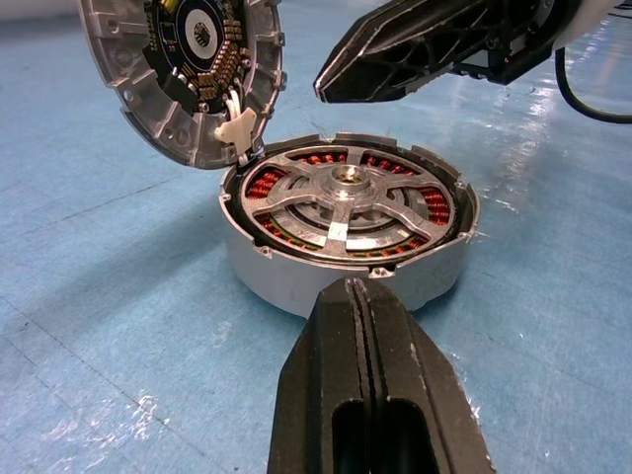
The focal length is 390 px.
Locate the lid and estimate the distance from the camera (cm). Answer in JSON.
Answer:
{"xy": [183, 69], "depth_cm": 12.9}

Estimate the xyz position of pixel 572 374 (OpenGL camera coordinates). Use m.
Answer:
(0.080, -0.041, -0.122)

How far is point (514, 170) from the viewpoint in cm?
23.0

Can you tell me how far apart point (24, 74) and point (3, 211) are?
7.99 inches

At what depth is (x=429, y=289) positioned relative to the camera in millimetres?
129

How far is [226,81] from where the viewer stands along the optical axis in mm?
146

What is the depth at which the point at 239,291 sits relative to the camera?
146mm

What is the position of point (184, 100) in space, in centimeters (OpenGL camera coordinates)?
(-4.4, 4.8, -12.9)

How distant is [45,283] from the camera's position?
0.141 meters

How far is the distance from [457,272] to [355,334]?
0.243 ft

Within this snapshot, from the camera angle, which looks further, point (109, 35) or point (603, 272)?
point (603, 272)

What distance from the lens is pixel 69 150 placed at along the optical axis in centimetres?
21.7

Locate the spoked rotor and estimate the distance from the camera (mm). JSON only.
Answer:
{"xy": [341, 202], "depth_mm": 136}

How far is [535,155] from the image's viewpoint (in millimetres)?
248

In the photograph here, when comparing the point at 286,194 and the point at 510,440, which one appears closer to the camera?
the point at 510,440

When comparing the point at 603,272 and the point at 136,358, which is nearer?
the point at 136,358

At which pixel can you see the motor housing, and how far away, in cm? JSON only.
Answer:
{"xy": [297, 281], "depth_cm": 11.7}

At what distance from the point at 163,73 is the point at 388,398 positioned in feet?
0.379

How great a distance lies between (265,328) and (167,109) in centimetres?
7.8

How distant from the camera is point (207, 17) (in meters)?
0.135
